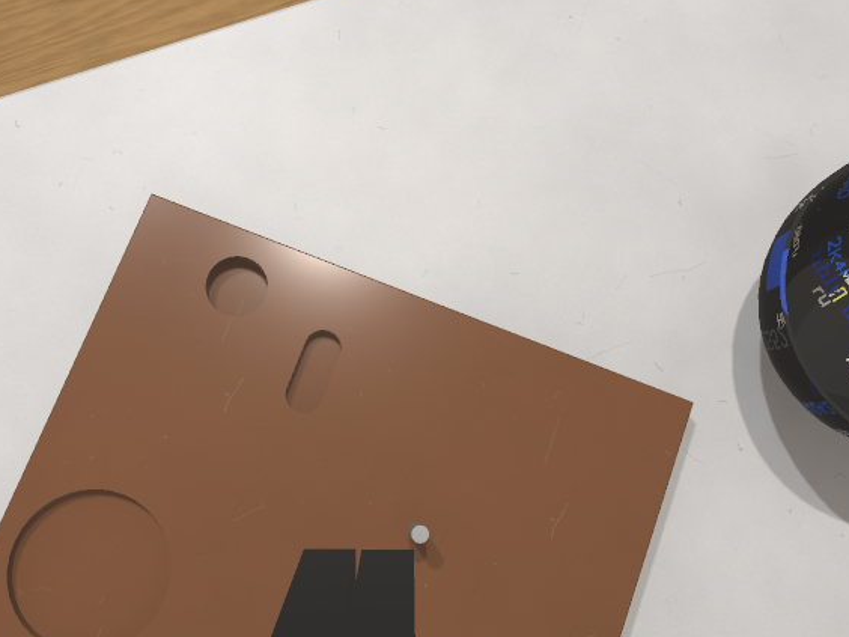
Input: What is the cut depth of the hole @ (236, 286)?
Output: Around 0.6 centimetres.
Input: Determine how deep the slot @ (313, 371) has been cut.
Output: Around 0.4 centimetres.
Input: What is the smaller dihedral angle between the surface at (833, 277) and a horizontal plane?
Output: Around 0°.
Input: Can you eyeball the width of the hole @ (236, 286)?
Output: Around 1.9 centimetres.
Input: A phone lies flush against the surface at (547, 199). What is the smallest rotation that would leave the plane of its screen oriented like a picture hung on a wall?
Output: Around 90°.
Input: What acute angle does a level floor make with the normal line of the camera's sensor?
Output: Around 77°.
